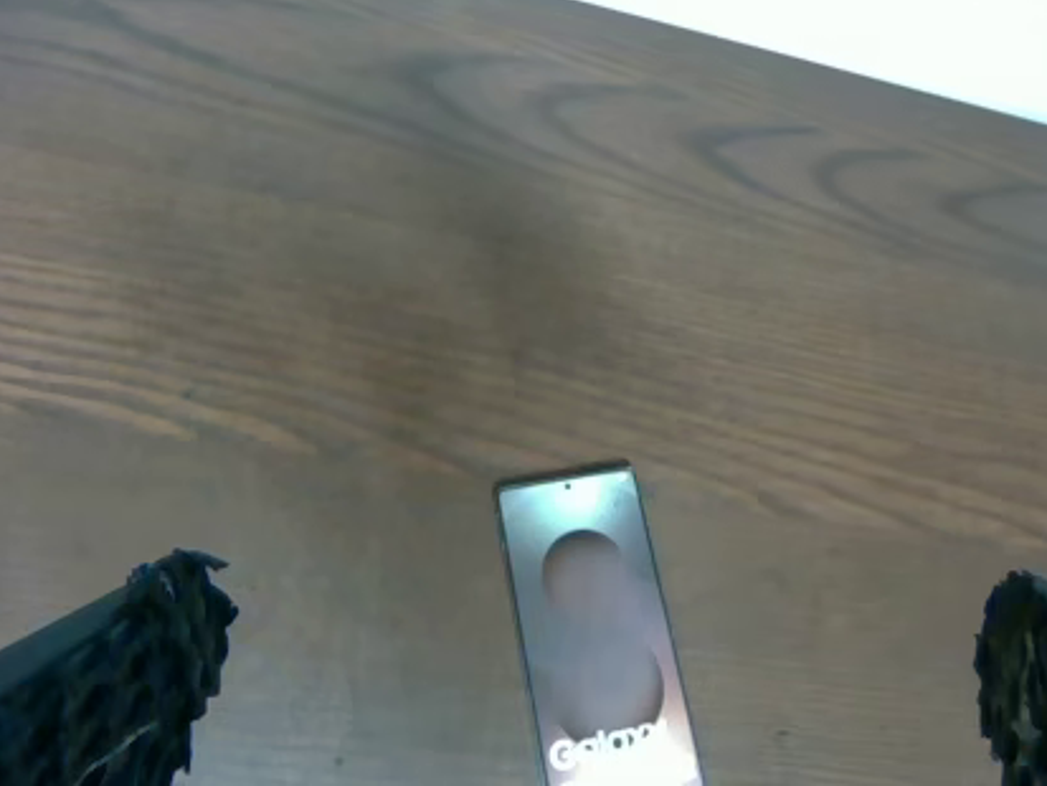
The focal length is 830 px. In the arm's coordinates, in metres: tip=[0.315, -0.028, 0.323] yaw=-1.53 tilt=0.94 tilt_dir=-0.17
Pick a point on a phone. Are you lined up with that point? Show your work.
Phone: at (581, 571)
Spot straight below the gripper: (401, 703)
Gap right in the picture ≈ 0.085 m
Gap up in the picture ≈ 0.065 m
Picture right, in the arm's axes = (cos(yaw), sin(yaw)) = (cos(-1.53), sin(-1.53)) = (0.041, -0.999)
Picture up, in the arm's axes = (-sin(yaw), cos(yaw)) = (0.999, 0.041)
Move = gap right × picture right + gap up × picture up = 0.085 × (0.041, -0.999) + 0.065 × (0.999, 0.041) = (0.068, -0.082) m
Goal = tip + move = (0.315, -0.028) + (0.068, -0.082) = (0.383, -0.110) m
Length of the move = √(0.068² + (-0.082)²) = 0.107 m
Lined up (within 0.02 m)? 0.107 ≥ 0.02, so no
